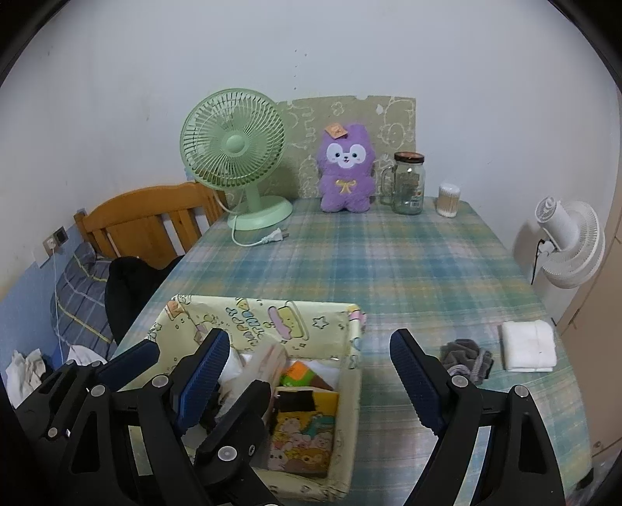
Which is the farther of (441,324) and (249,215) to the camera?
(249,215)

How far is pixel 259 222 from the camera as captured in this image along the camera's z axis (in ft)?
1.827

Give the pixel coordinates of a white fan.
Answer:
[572,241]

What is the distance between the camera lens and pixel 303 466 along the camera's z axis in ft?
0.468

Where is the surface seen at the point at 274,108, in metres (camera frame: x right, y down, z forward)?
(-0.068, -0.312, 0.390)

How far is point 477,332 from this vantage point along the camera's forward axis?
255mm

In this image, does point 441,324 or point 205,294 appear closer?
point 441,324

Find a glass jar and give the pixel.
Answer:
(408, 183)

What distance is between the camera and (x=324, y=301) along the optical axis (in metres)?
0.346

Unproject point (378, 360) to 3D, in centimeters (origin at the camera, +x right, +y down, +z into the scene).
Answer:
(8.1, 10.8, 25.7)

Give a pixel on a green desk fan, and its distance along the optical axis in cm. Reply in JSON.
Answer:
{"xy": [237, 156], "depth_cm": 41.1}

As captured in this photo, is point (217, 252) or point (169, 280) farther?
point (217, 252)

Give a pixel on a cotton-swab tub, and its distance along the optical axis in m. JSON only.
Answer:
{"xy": [448, 201], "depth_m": 0.489}

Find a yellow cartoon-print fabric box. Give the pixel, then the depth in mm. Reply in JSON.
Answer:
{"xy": [352, 350], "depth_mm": 165}

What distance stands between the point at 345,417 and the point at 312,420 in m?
0.051

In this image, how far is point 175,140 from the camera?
59.0 centimetres

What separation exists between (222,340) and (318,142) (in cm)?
59.4

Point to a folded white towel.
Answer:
[529, 345]

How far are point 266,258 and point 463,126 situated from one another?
0.616 m

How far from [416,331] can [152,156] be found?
88.0cm

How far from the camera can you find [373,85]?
452 mm

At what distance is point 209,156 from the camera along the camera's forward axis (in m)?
0.404

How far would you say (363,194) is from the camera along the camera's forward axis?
1.764 ft
